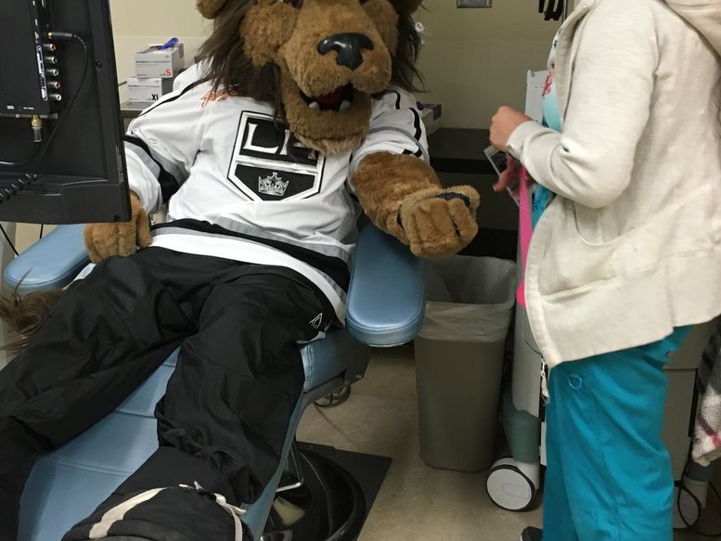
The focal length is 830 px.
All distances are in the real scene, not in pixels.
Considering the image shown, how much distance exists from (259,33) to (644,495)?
3.24 ft

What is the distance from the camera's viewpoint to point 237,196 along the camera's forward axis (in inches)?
60.6

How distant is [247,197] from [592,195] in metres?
0.67

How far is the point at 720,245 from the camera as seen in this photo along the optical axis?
1160 millimetres

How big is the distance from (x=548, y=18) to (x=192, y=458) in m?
1.54

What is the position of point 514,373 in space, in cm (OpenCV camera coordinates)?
(33, 22, 182)

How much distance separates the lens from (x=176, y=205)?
1589 millimetres

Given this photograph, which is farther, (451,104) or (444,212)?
(451,104)

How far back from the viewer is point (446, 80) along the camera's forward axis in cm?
238

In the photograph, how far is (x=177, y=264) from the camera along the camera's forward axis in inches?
56.9

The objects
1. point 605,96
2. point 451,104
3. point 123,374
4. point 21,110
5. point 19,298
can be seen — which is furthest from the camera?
point 451,104

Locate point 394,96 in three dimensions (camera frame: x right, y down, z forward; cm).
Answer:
(7, -34, 163)

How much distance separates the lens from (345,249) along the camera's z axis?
1562mm

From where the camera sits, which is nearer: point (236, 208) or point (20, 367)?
point (20, 367)

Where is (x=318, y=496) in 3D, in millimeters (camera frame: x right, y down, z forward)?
(-91, 485, 1814)

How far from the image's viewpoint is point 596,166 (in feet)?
3.52

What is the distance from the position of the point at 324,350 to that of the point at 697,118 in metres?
0.68

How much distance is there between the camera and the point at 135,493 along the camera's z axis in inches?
39.9

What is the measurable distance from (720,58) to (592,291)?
36cm

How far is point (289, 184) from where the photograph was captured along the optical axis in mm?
1535

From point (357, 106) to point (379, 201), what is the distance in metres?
0.20

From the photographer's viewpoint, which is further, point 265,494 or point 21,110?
point 265,494

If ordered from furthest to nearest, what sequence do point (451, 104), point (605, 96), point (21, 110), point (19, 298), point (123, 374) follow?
1. point (451, 104)
2. point (19, 298)
3. point (123, 374)
4. point (605, 96)
5. point (21, 110)
